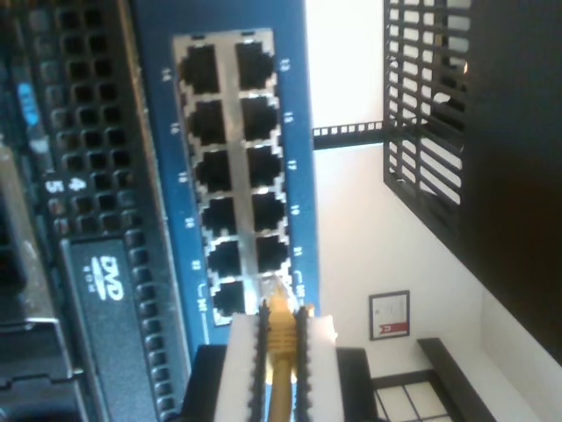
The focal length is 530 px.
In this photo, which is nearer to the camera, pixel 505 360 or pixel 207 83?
pixel 207 83

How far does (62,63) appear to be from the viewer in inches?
4.95

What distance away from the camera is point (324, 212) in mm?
3305

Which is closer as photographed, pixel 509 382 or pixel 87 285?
pixel 87 285

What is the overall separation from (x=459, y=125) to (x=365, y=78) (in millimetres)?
2607

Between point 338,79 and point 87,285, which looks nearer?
point 87,285

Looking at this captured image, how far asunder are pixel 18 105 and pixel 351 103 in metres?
2.933

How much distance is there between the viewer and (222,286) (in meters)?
0.167

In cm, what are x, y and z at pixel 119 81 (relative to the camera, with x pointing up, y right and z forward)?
(3.1, -4.0, 13.0)

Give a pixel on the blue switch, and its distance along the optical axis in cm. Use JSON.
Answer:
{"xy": [295, 131], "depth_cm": 15.2}

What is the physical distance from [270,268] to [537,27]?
223mm

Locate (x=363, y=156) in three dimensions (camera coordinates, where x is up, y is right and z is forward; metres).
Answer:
(0.305, 0.449, 3.138)

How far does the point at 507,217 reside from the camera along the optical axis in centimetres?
35.3

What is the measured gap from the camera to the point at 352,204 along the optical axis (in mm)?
3307

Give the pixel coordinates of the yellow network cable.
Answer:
[278, 330]

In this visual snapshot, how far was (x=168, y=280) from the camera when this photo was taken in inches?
5.98

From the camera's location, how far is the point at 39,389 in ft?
0.514

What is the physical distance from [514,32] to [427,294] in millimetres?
3870

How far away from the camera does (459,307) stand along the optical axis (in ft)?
13.586
